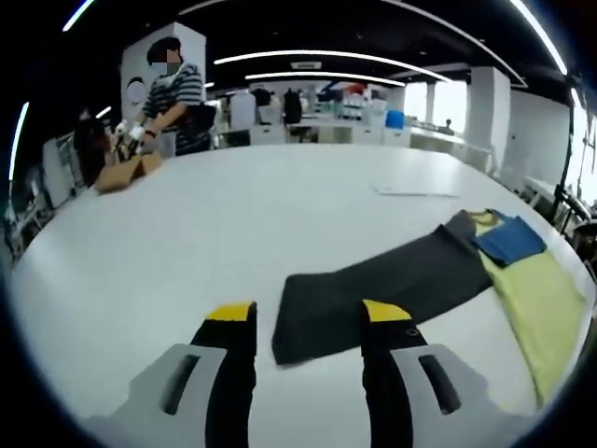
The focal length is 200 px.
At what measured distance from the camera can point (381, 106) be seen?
2024 mm

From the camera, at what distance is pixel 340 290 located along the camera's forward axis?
209mm

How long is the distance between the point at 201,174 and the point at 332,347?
2.153 ft

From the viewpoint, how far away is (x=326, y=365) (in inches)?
5.74

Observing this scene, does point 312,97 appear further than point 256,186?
Yes

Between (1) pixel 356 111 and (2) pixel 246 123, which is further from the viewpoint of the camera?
(1) pixel 356 111

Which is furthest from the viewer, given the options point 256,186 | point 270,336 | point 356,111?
point 356,111

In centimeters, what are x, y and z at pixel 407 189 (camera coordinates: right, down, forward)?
(25.9, -8.1, 46.2)

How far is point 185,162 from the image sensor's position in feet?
2.55

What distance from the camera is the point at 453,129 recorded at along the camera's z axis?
3479 millimetres

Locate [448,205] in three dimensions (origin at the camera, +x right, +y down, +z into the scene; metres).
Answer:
(0.341, -0.035, 0.389)

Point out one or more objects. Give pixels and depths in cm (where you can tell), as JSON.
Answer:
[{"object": "large white table", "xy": [233, 215], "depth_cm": 37.2}, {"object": "person", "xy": [173, 93]}]

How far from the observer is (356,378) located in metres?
0.13

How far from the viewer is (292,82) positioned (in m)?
4.96

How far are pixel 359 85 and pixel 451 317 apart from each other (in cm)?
651.4

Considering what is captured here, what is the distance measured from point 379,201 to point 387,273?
219 mm

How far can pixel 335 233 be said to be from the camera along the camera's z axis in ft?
1.03

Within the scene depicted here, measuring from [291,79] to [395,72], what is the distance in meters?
3.22
